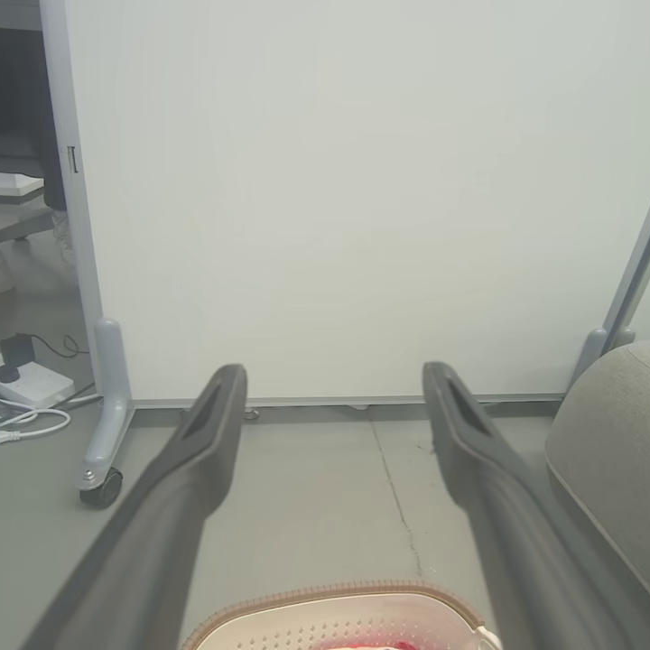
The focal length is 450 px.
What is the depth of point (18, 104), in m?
1.001
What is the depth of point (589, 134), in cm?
70.2
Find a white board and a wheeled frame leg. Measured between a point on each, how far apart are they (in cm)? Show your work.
White board: at (372, 163), depth ≈ 65.9 cm
Wheeled frame leg: at (99, 479), depth ≈ 62.7 cm
Difference across the image ≈ 60.4 cm
Depth difference = 65.9 − 62.7 = 3.2 cm
Straight-line distance = √(difference across the image² + depth difference²) = √(60.4² + 3.2²) = 60.5 cm
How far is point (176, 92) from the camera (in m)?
0.567
